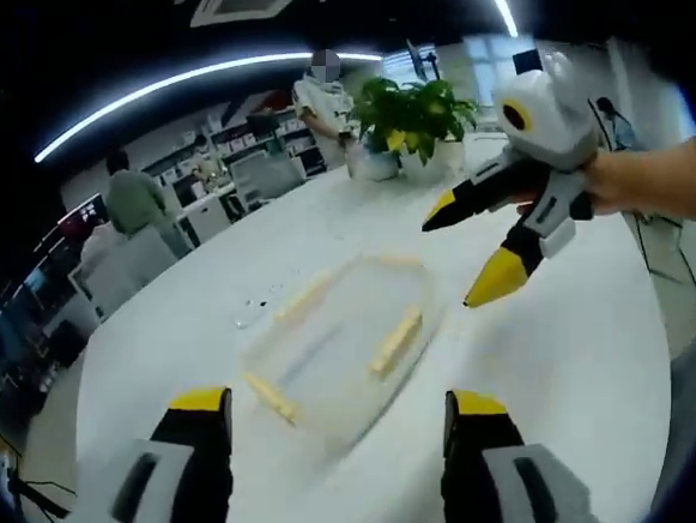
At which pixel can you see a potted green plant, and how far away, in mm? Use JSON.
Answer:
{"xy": [415, 120], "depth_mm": 554}

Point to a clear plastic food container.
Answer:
(346,352)

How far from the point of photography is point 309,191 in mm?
975

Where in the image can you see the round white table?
(582, 360)

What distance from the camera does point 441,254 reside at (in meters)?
0.37

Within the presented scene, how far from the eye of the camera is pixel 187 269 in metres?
0.67

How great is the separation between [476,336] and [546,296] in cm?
11.6

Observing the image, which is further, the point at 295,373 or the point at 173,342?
the point at 173,342

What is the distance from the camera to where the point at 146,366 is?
0.32m

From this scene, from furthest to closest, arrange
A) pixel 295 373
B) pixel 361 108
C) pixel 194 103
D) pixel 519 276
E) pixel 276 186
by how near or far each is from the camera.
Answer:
1. pixel 194 103
2. pixel 276 186
3. pixel 361 108
4. pixel 295 373
5. pixel 519 276

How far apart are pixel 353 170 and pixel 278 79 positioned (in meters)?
5.63

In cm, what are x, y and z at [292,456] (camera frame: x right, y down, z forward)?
(-4.8, 17.4, 17.3)

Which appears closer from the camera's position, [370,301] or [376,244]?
[370,301]

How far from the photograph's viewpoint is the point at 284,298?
0.39 meters

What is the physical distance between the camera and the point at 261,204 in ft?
7.69

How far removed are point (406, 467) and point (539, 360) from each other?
0.523ft

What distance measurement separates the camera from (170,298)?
20.85 inches

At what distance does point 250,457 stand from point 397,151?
0.79 meters

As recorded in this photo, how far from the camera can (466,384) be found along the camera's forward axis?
0.19 meters

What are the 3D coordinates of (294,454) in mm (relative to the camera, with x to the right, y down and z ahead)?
(-47, 172, 175)
